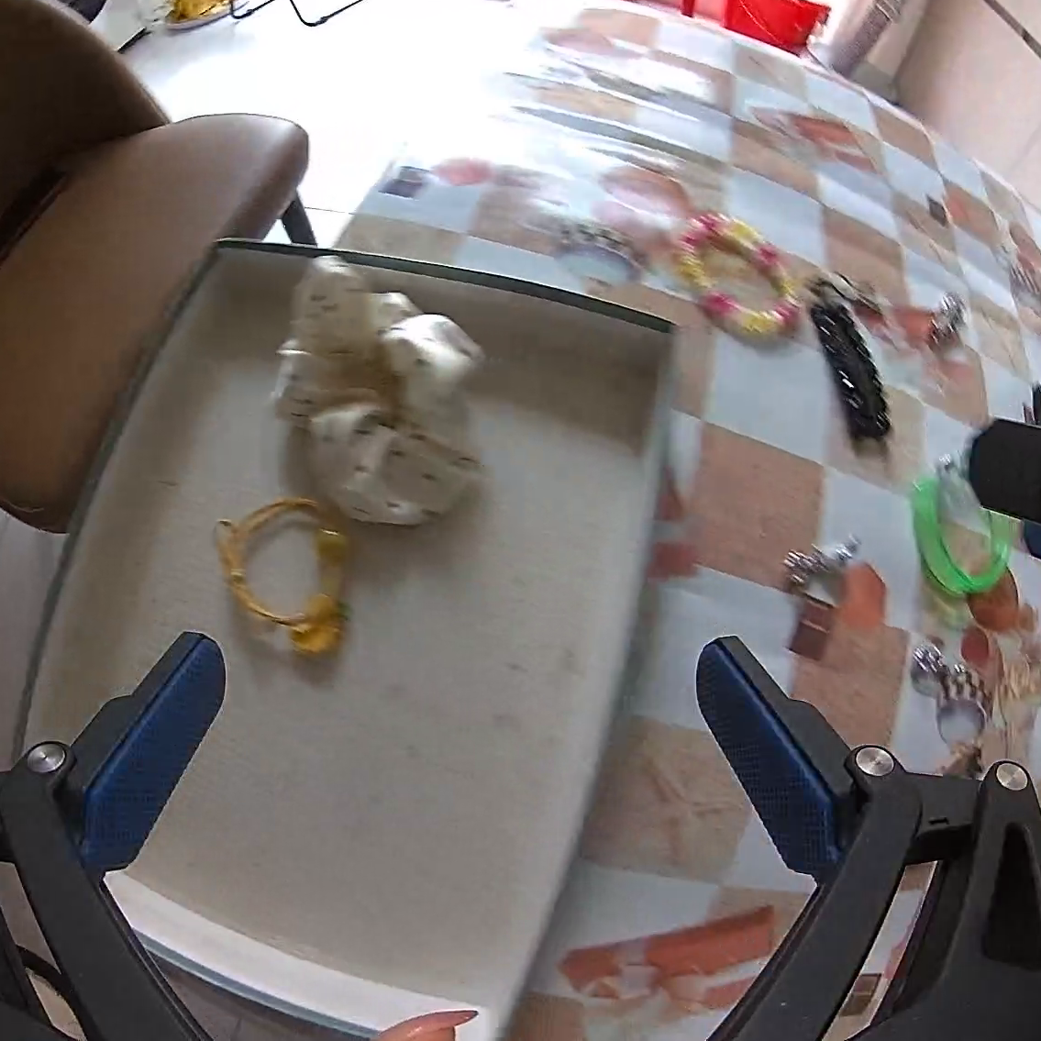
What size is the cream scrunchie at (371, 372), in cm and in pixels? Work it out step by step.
True span ≈ 8.7 cm
Edges: (368, 521), (390, 293)
Span in pixels = √((390 − 368)² + (521 − 293)²) = 229 px
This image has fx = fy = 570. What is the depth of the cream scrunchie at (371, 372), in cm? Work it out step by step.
Distance = focal length × true span / span in pixels = 570 × 8.7 / 229 = 21.7 cm
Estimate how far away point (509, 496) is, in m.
0.222
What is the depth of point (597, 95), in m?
0.315
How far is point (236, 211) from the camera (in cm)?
46.7
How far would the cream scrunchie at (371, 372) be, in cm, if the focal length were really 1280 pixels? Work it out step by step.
Distance = focal length × true span / span in pixels = 1280 × 8.7 / 229 = 48.6 cm
